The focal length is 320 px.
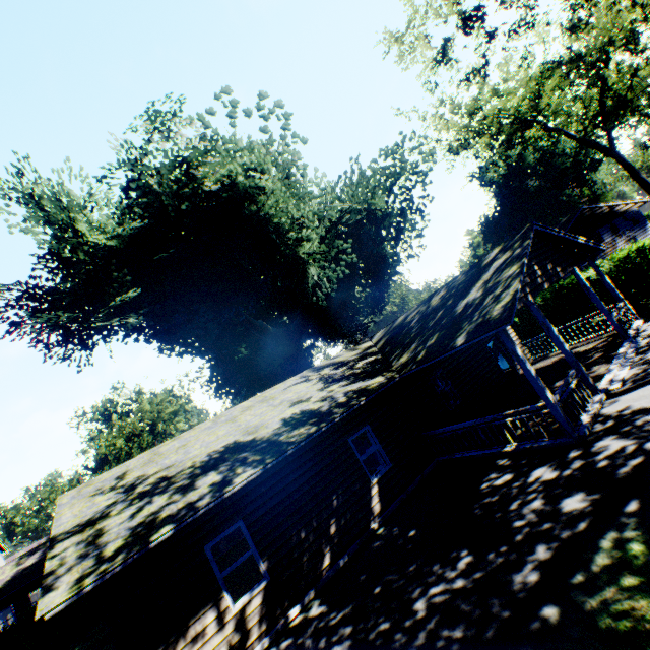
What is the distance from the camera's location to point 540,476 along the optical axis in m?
7.92

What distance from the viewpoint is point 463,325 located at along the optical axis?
10.1 m

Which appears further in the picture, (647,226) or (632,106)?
(647,226)

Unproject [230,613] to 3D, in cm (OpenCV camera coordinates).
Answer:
(-221, 671, 755)

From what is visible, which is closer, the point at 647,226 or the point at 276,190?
the point at 276,190

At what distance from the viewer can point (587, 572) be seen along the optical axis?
500 centimetres

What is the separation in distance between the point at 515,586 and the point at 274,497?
19.2 ft

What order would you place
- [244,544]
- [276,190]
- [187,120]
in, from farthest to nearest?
[187,120], [276,190], [244,544]

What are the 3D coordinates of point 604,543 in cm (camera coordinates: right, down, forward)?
(456, 356, 529)

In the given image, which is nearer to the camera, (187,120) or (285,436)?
(285,436)

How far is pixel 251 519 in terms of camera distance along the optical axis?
8.57 metres

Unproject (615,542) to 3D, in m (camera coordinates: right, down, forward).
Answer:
(4.66, 3.49, 5.20)

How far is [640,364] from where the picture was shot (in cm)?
1064

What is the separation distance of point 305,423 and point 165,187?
57.5 feet

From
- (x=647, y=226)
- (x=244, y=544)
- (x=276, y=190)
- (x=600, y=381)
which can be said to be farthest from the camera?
(x=647, y=226)

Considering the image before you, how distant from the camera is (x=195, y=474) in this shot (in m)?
8.87

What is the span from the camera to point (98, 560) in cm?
643

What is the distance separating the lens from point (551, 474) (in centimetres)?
775

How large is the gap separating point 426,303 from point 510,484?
8866mm

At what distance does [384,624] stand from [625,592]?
408cm

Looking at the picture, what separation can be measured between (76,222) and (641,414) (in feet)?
78.3

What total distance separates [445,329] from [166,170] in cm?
1825

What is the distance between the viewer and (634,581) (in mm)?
4508
